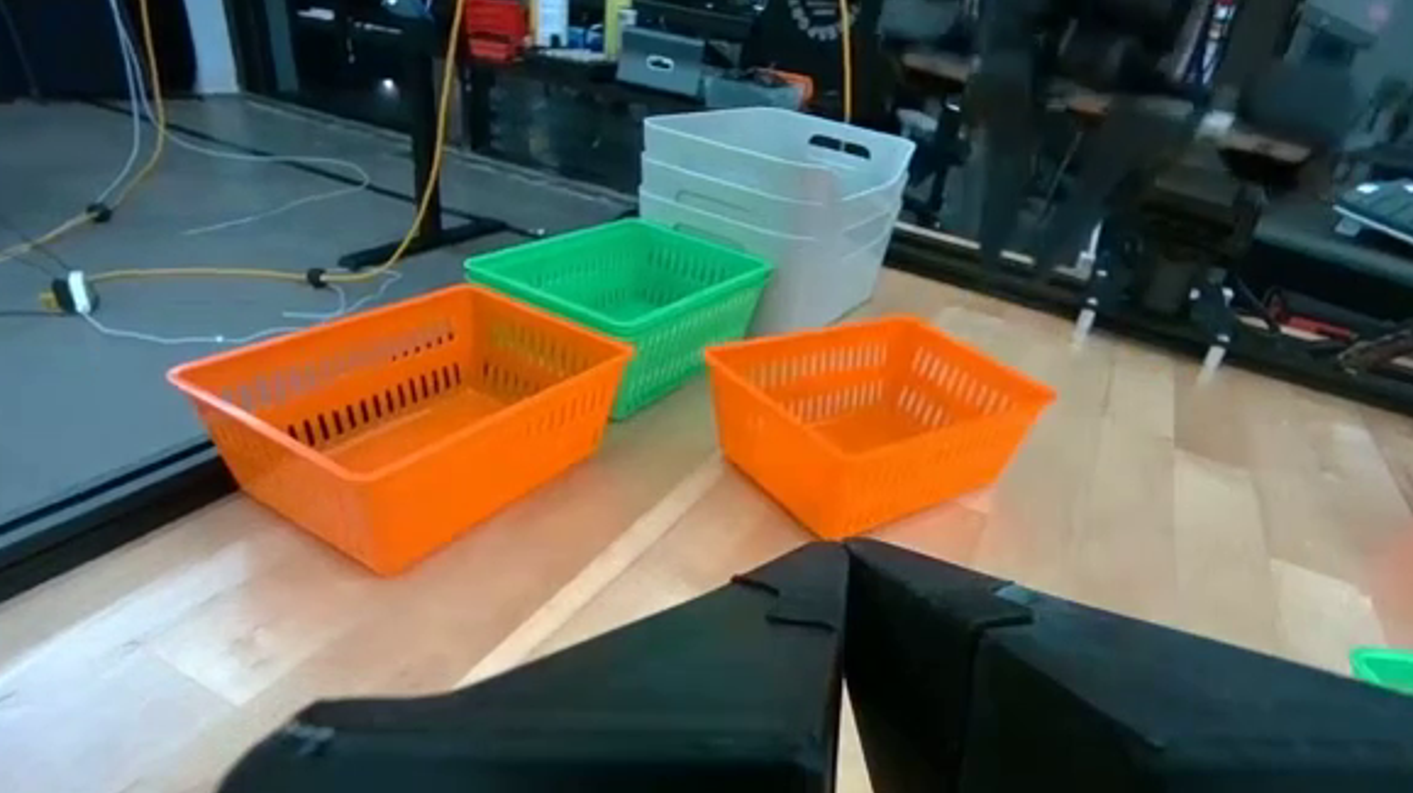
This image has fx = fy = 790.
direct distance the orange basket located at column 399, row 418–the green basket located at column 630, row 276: 0.199 m
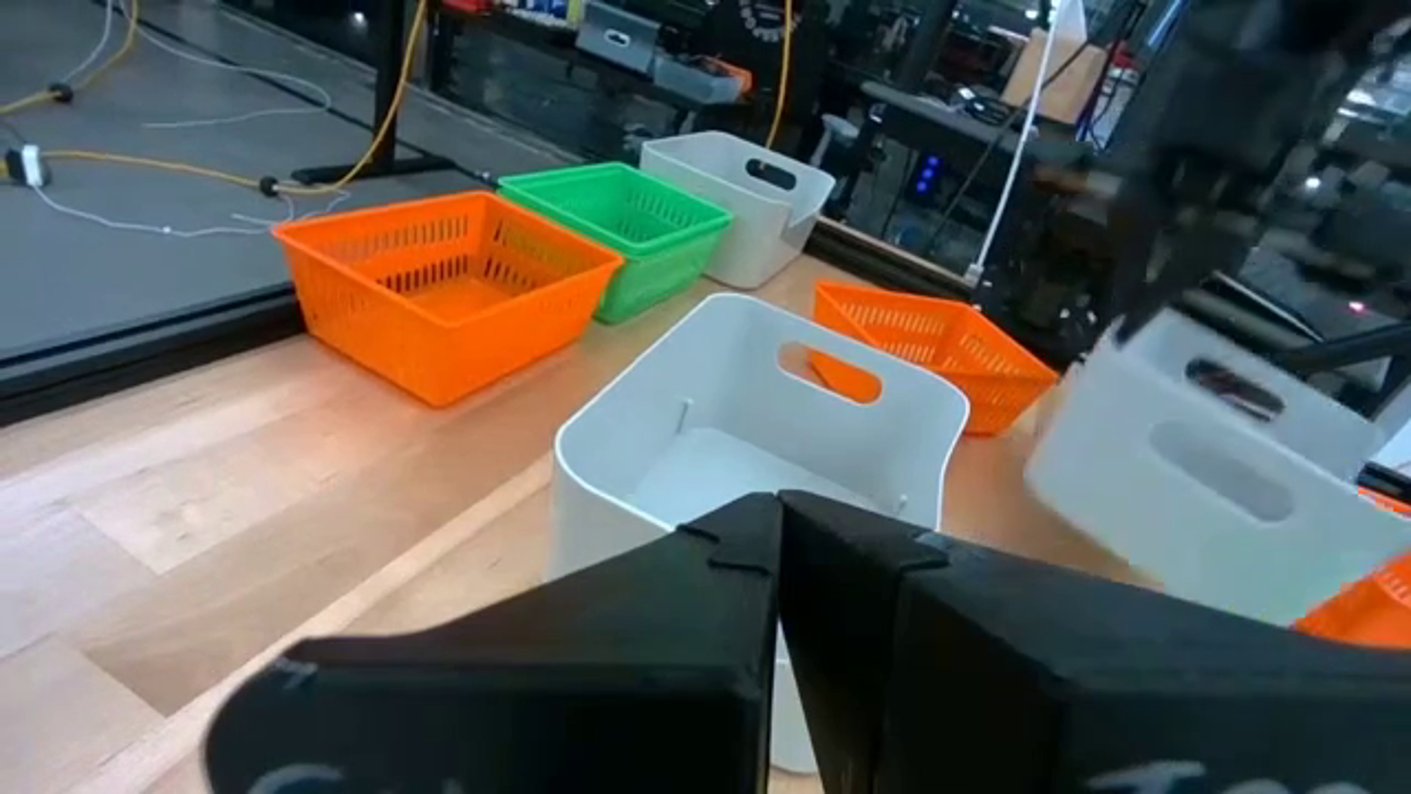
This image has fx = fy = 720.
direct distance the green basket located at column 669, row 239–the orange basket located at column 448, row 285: 0.149 m
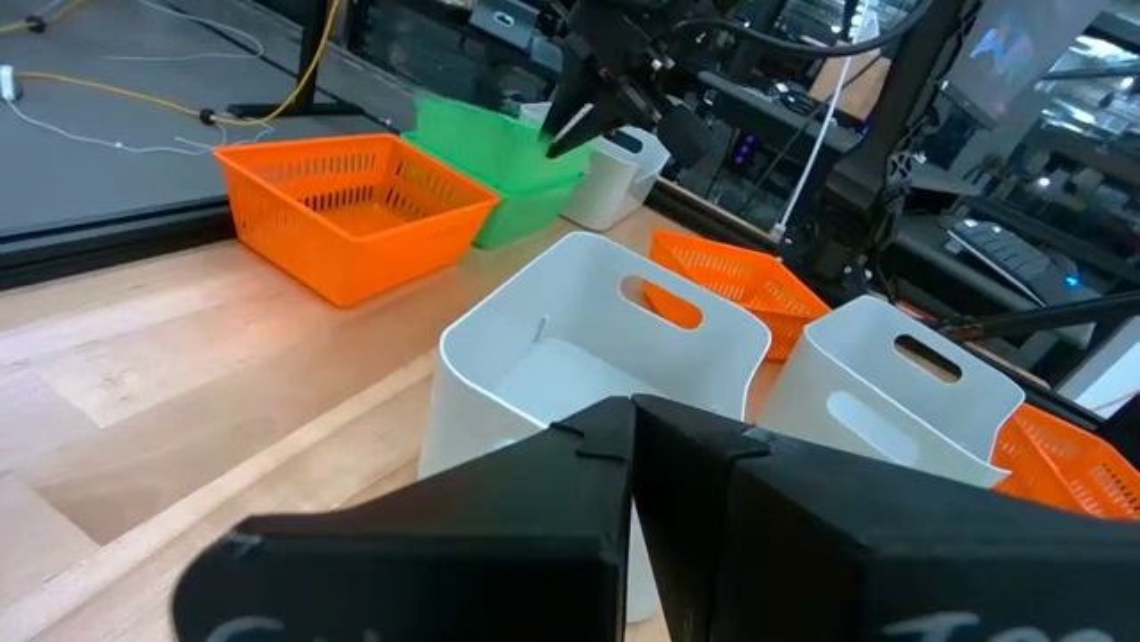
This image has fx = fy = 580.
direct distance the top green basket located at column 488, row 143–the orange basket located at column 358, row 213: 0.118 m
